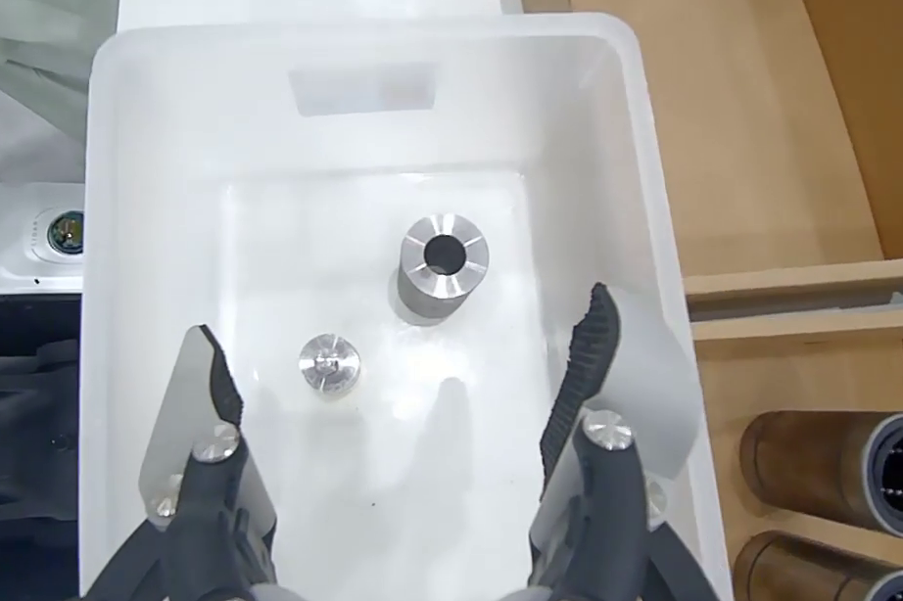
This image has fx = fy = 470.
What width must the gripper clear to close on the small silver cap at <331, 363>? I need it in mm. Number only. 26
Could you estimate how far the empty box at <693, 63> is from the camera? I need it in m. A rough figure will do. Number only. 0.28
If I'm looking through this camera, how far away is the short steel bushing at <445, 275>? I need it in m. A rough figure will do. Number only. 0.20
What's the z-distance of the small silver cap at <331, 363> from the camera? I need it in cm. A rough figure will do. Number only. 19
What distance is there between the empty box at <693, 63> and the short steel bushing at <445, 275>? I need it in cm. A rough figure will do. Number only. 23
